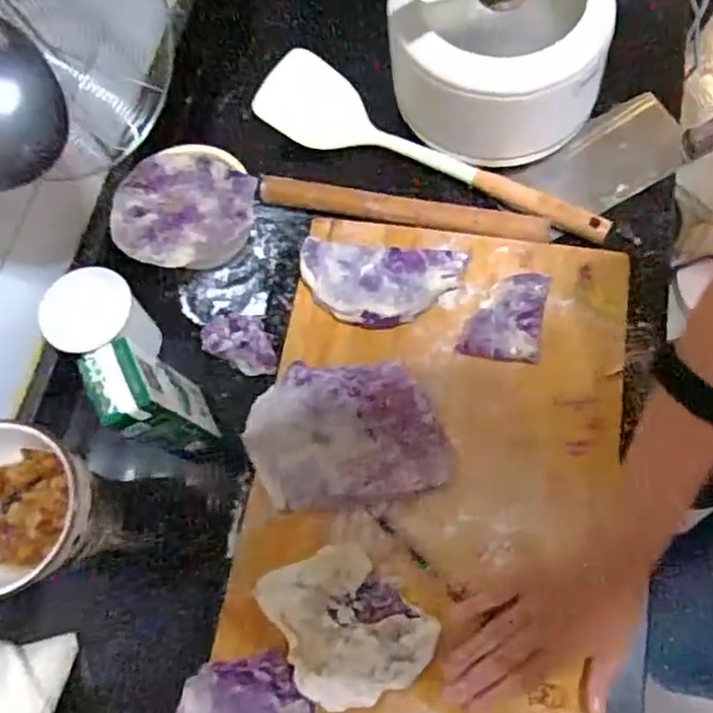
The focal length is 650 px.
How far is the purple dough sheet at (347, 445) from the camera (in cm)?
54.6
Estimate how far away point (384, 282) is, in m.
0.576
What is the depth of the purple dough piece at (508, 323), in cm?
57.6
